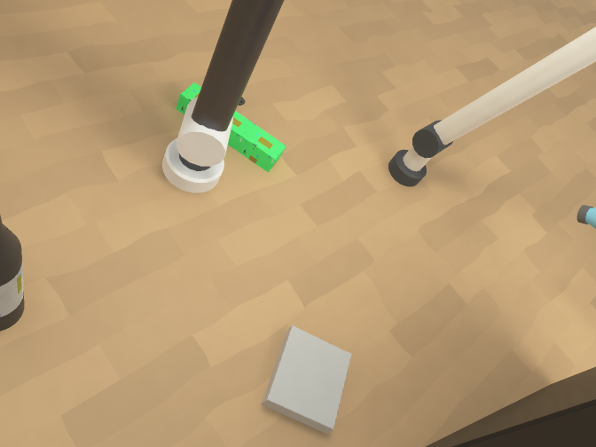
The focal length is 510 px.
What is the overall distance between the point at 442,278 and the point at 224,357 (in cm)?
43.2

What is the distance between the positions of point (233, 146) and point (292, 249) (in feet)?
0.69

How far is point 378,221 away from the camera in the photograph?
3.060ft

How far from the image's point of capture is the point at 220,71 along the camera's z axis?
2.098ft

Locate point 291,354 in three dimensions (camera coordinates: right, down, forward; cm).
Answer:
(-0.9, 17.7, 69.9)

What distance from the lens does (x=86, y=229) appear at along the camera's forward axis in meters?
0.71

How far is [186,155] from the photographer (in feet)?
2.45

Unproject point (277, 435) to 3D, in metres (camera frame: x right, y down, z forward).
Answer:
(-0.026, 0.271, 0.658)

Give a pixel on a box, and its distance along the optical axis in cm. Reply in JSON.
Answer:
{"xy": [308, 380], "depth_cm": 68.8}

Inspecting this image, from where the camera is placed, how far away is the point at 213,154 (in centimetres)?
74.1

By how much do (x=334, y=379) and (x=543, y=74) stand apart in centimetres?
53.7

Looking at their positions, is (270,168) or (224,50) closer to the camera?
(224,50)

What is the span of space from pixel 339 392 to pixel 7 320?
415 mm

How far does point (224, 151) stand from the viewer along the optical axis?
0.73 metres

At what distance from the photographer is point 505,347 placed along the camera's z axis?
888mm

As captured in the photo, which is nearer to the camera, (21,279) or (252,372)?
(21,279)

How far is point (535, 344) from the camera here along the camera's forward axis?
92.0 centimetres
